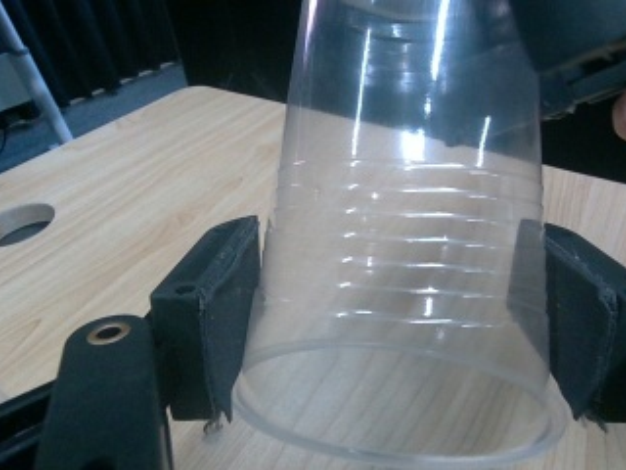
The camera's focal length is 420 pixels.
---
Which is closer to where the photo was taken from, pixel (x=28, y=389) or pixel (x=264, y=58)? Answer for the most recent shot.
Looks like pixel (x=28, y=389).
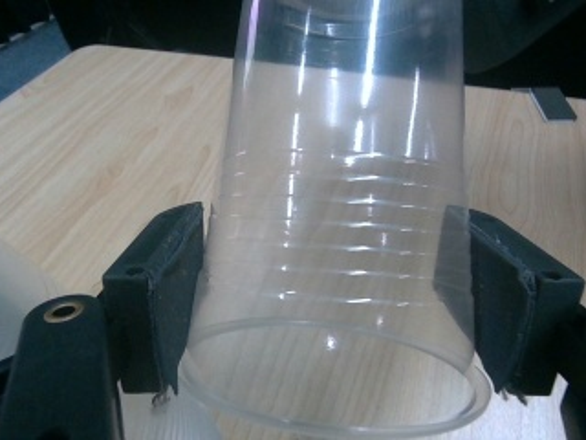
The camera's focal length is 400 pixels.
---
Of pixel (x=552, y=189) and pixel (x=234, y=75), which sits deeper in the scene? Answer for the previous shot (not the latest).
That would be pixel (x=234, y=75).
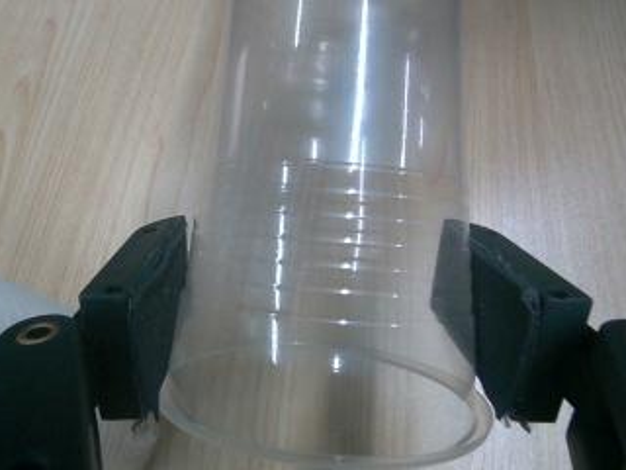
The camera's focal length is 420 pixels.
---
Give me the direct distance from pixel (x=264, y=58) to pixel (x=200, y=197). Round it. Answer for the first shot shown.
Roughly 1.14 m in a straight line.
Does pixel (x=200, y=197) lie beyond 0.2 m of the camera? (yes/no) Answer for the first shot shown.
Yes.
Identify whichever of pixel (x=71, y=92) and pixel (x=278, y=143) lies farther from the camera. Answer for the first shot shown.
Pixel (x=71, y=92).
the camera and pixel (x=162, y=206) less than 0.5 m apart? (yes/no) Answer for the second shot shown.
Yes.
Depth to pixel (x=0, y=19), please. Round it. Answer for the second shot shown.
It's roughly 1.85 m from the lens.
